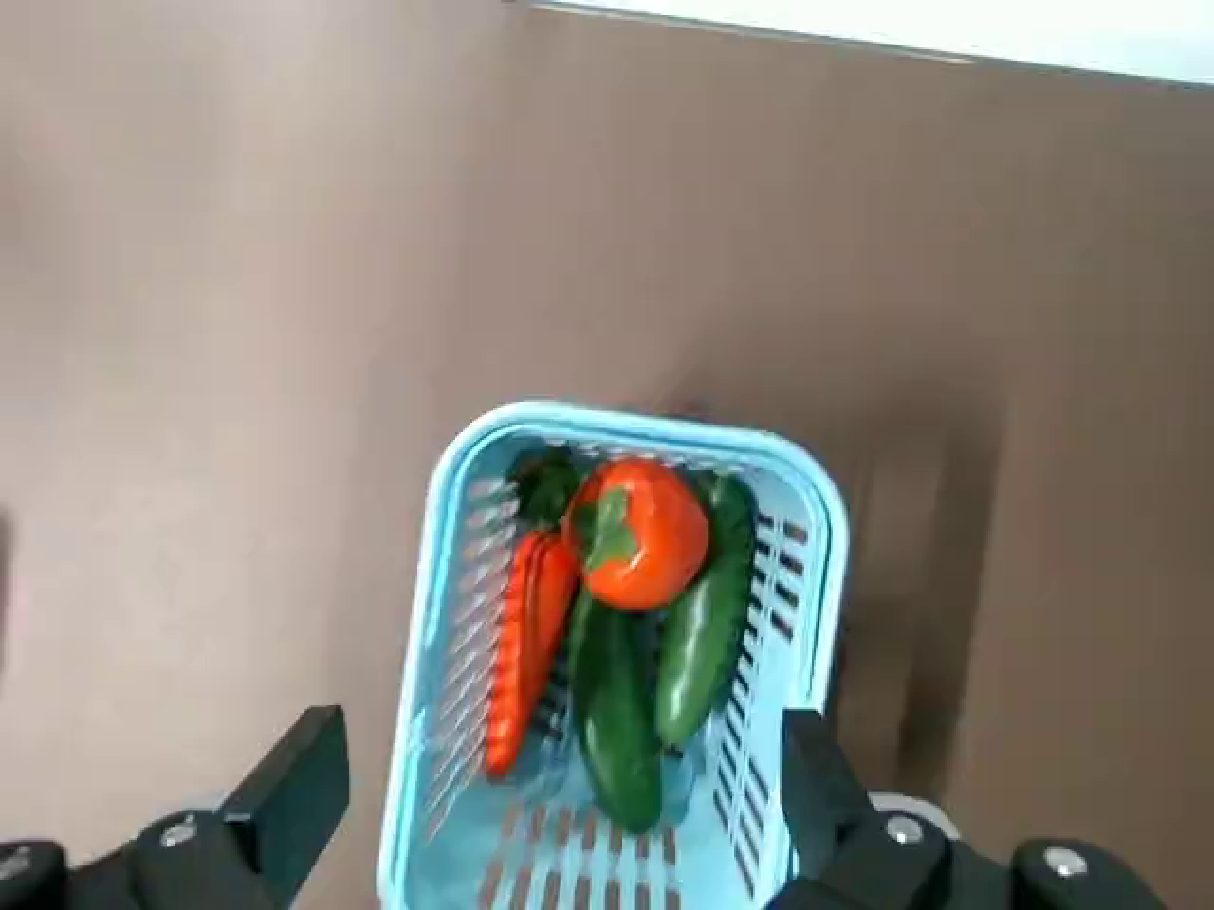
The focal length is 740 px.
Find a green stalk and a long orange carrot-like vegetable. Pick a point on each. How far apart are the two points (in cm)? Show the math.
Green stalk: pixel (607, 529), depth: about 42.5 cm
Long orange carrot-like vegetable: pixel (522, 645), depth: about 46.6 cm
Gap in the image plane: about 9.5 cm
Depth gap = 46.6 - 42.5 = 4.1 cm
Straight-line distance = sqrt(gap in the image plane^2 + depth gap^2) = sqrt(9.5^2 + 4.1^2) = 10.3 cm
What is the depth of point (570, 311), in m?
0.495
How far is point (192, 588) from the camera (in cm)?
50.7
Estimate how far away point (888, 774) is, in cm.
49.8
